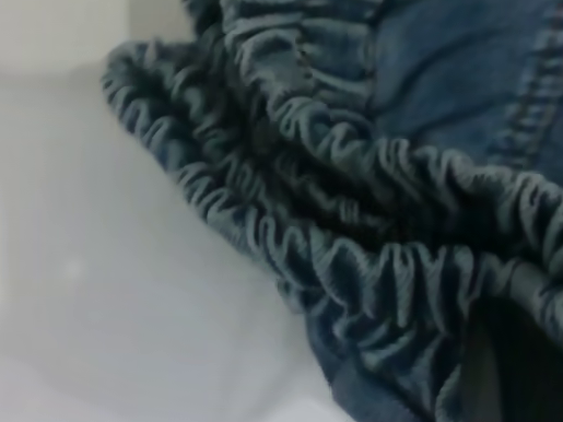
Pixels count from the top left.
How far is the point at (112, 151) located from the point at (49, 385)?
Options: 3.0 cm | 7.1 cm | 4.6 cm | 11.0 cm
7.1 cm
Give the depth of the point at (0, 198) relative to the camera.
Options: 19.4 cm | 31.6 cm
19.4 cm
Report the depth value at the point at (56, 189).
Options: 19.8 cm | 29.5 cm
19.8 cm
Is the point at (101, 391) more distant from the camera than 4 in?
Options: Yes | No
Yes
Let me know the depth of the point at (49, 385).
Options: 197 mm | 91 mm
197 mm
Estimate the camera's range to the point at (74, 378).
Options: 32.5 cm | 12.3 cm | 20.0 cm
20.0 cm
